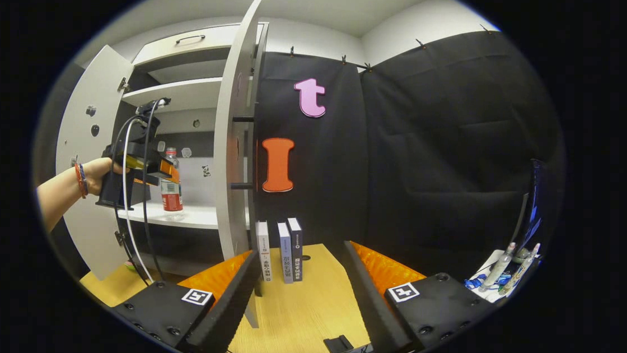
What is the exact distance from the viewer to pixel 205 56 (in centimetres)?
37.8

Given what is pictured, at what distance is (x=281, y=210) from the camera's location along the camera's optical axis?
84.8 centimetres

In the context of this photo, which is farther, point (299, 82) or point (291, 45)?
point (291, 45)

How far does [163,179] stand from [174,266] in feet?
1.106

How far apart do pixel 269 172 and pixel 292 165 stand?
4.88 inches

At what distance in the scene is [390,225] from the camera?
900 mm

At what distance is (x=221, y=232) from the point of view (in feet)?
0.558

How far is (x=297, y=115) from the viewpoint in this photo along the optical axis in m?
0.869

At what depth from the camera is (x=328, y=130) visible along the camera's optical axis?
3.023ft

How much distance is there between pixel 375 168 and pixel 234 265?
38.53 inches

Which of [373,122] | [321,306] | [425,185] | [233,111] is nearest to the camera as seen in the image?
[233,111]

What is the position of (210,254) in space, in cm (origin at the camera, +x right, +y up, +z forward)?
(-36.6, -32.6, 51.2)

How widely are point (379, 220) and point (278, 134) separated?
30.19 inches

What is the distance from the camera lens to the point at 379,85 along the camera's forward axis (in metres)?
0.935

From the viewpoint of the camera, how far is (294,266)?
554mm

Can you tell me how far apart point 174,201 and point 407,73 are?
3.923ft

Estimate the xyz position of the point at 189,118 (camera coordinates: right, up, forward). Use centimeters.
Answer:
(-50.1, 26.9, 56.7)

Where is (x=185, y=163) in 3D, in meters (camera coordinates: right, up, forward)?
(-0.510, 0.058, 0.579)

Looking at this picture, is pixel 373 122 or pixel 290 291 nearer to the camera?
pixel 290 291

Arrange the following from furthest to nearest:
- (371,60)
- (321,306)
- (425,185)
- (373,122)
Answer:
(371,60) > (373,122) > (425,185) > (321,306)

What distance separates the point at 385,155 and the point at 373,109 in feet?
1.082

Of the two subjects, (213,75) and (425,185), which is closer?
(213,75)

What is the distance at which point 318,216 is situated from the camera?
0.914 metres
